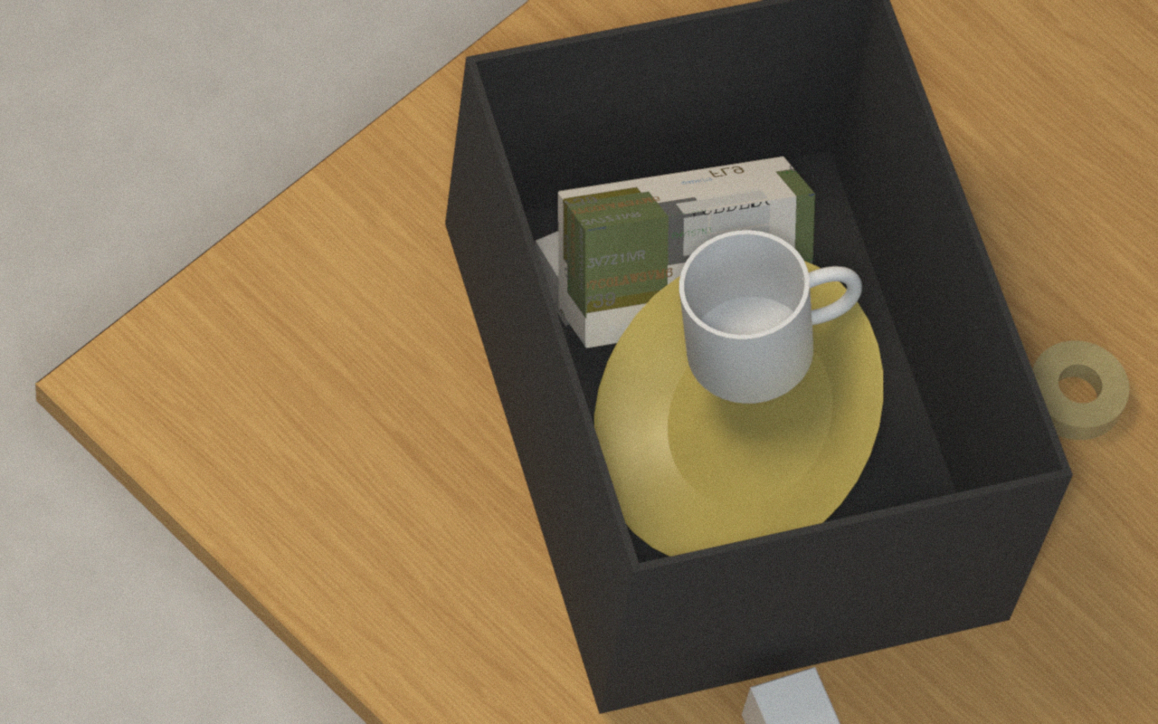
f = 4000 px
Give me the direct distance from the plate located at [730, 450] to the box located at [661, 233]. [m]
0.16
How far are the spot at [869, 88] and the spot at [831, 83] from each other? [m]
0.05
depth from camera for the mug located at [754, 314]
[m]
2.73
Could you tell me how far apart the spot at [628, 207] and the mug located at [754, 314] really are? [m]
0.12
In this picture, how far from the camera is the box located at [661, 233]? [m]
2.76
